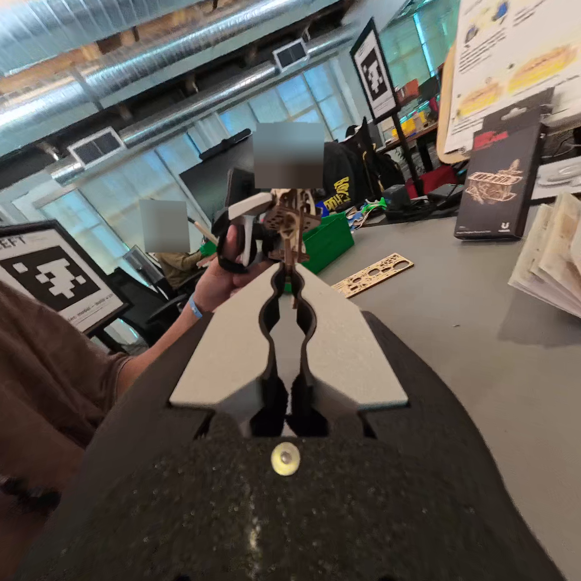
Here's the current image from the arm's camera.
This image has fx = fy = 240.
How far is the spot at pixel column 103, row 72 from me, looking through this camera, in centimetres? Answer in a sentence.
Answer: Along the camera's viewing axis, the spot at pixel column 103, row 72 is 258.4 centimetres out.
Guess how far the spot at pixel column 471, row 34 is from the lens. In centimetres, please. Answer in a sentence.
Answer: The camera sees the spot at pixel column 471, row 34 at a depth of 45.1 centimetres.
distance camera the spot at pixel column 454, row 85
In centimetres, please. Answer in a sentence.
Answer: In this image, the depth of the spot at pixel column 454, row 85 is roughly 48.8 centimetres.
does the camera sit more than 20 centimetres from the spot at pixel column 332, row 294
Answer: no
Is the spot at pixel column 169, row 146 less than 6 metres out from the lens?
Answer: yes
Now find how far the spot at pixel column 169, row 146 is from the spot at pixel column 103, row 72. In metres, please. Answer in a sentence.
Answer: Between the spot at pixel column 103, row 72 and the spot at pixel column 169, row 146, the distance is 2.208 metres.
